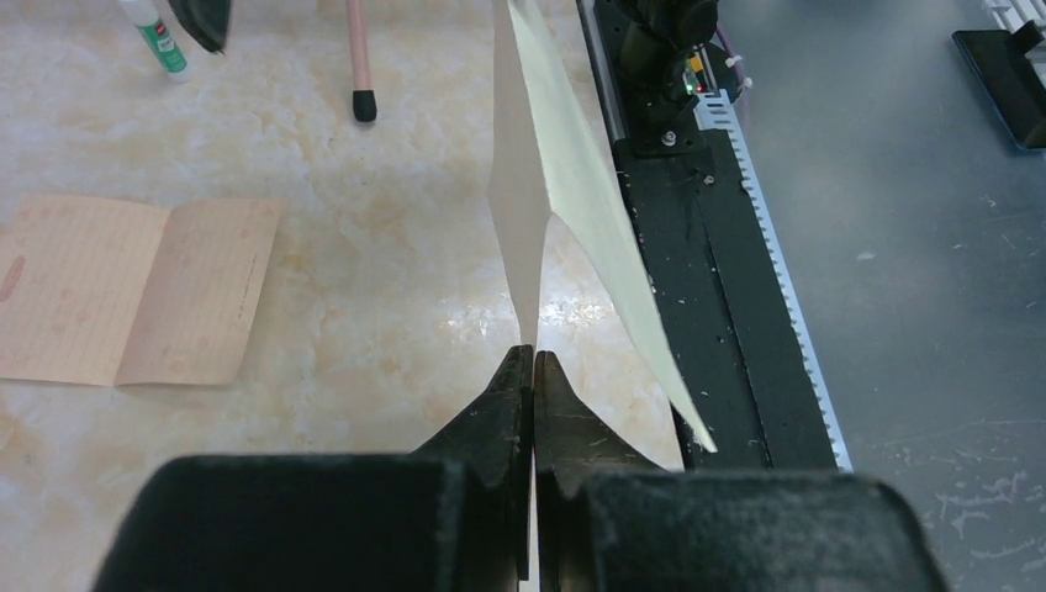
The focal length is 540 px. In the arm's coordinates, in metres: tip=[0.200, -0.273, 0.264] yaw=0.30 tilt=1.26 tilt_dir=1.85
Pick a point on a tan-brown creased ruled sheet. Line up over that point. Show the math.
Tan-brown creased ruled sheet: at (132, 278)
Where the gripper would land: (500, 457)
Error right in the picture ≈ -0.274 m
Error up in the picture ≈ 0.120 m
Picture right, in the arm's axes = (cos(yaw), sin(yaw)) = (cos(0.30), sin(0.30)) = (0.955, 0.296)
Picture up, in the arm's axes = (-sin(yaw), cos(yaw)) = (-0.296, 0.955)
Move = error right × picture right + error up × picture up = -0.274 × (0.955, 0.296) + 0.120 × (-0.296, 0.955) = (-0.297, 0.033) m
Target = tip + move = (0.200, -0.273) + (-0.297, 0.033) = (-0.097, -0.240) m
Length of the move = √((-0.297)² + 0.033²) = 0.299 m
Lined up before the move (within 0.02 m)? 0.299 ≥ 0.02, so no
